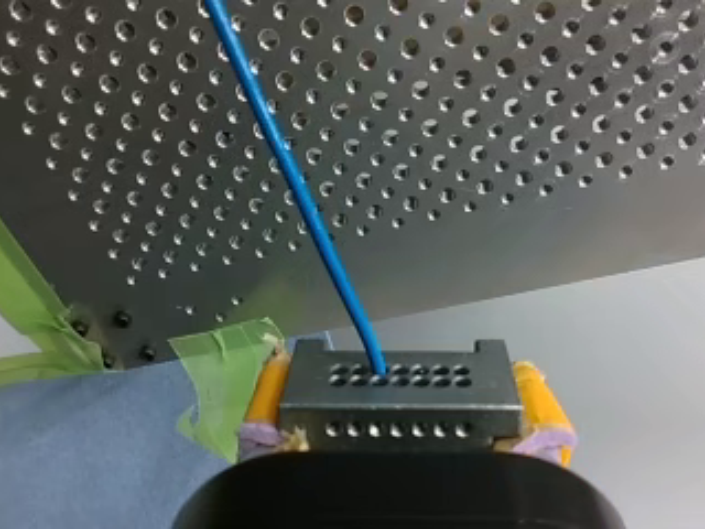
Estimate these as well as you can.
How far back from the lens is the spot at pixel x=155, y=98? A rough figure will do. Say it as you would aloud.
Thirty-two centimetres.

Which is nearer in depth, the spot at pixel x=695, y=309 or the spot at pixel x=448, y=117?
The spot at pixel x=448, y=117.

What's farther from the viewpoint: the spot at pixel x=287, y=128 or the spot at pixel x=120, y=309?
The spot at pixel x=120, y=309.

